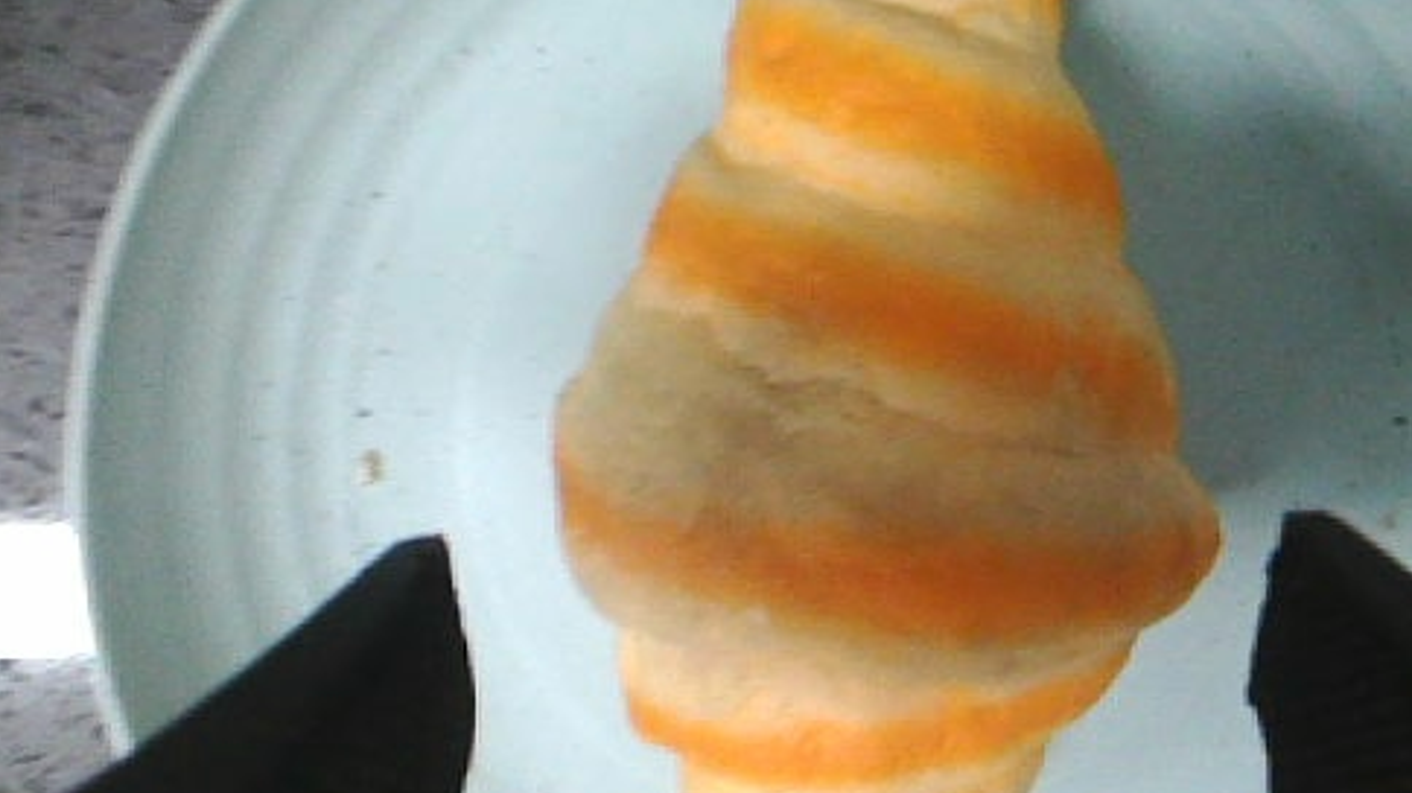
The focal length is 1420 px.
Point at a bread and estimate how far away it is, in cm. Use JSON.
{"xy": [879, 502], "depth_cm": 16.1}
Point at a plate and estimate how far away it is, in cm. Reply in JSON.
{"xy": [406, 153], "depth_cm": 20.3}
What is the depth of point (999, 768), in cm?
18.0
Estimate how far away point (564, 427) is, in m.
0.17
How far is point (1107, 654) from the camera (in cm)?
17.2
